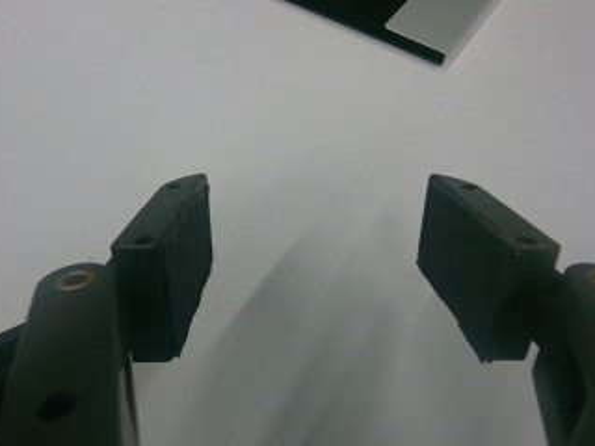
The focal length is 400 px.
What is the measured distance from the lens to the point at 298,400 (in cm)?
10.7

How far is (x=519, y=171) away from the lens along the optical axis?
0.463 ft

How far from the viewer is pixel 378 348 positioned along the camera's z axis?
114 millimetres

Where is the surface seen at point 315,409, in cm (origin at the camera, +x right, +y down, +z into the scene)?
(0.5, 4.9, 10.6)

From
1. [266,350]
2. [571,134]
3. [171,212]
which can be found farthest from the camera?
[571,134]

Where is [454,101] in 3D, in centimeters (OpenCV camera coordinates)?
(6.1, -4.8, 15.8)

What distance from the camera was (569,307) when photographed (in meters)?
0.07

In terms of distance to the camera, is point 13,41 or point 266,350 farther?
point 13,41

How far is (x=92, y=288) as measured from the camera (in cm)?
6.8

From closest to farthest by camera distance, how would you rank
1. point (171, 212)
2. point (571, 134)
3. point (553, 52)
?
point (171, 212)
point (571, 134)
point (553, 52)

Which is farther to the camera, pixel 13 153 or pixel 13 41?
pixel 13 41

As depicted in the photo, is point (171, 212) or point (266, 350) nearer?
point (171, 212)

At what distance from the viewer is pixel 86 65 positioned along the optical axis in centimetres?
17.2

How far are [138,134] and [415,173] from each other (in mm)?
104

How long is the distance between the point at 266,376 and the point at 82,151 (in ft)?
0.35

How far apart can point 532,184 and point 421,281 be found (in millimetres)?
55

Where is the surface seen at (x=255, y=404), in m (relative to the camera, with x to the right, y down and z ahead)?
(-0.011, 0.048, 0.107)

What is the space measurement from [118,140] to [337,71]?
92 mm

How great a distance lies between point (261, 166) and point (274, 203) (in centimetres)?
1.6

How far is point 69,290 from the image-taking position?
0.07 metres

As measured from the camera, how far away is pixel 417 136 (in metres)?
0.15

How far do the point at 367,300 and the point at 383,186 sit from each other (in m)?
0.04

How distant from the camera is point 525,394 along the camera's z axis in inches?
4.22
